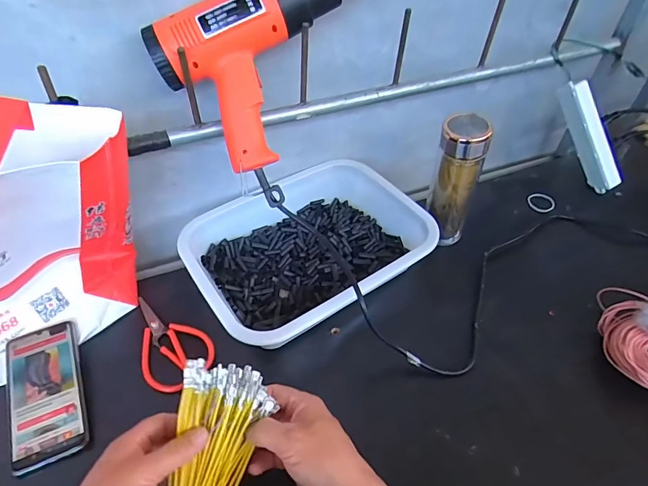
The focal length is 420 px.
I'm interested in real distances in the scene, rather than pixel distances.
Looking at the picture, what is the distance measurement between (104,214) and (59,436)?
25.2 centimetres

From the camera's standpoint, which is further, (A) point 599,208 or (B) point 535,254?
(A) point 599,208

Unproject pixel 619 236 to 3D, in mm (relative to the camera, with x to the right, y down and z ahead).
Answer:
(485, -10, 681)

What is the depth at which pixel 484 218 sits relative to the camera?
70.1 centimetres

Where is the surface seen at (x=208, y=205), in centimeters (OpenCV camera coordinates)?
(-18.6, -6.1, 66.9)

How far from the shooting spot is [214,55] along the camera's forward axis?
0.457 meters

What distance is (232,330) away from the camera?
1.587ft

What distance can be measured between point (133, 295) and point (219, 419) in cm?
28.6

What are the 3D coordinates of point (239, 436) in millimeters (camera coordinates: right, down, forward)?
(-78, 179, 385)

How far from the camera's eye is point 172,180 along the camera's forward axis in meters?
0.614

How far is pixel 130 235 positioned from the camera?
576 millimetres

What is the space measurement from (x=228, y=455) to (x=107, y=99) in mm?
433

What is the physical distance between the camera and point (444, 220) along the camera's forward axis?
649 mm

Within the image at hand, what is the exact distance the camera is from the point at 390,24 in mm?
573

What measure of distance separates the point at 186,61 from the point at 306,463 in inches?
16.46

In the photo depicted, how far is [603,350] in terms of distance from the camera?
0.531m

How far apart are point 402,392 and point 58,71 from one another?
548 millimetres

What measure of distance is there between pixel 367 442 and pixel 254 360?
174 mm

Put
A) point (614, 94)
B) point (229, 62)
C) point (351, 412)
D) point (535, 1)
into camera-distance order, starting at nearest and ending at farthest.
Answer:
point (229, 62) < point (351, 412) < point (535, 1) < point (614, 94)

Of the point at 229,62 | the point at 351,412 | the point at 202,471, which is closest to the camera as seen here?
the point at 202,471

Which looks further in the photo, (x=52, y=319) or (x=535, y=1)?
(x=535, y=1)

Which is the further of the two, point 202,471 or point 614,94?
point 614,94

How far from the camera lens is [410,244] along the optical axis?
2.089ft
